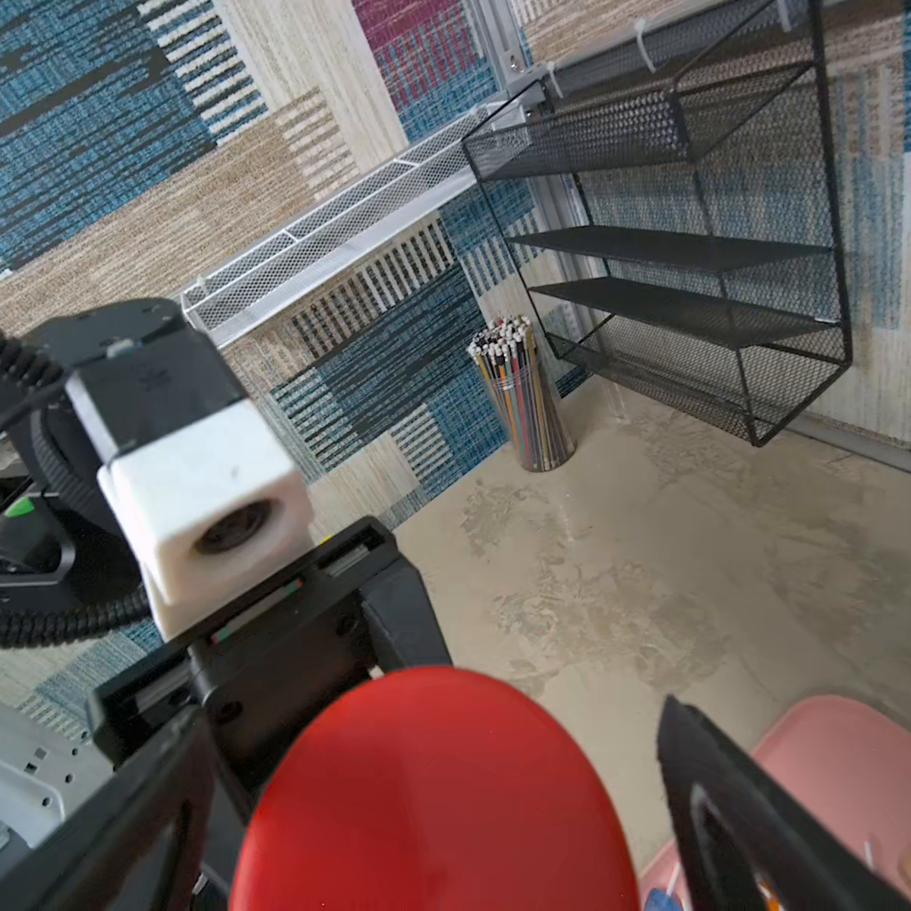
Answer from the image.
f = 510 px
[INFO] the lid @ column 427, row 797 depth (from camera): 8.3 cm
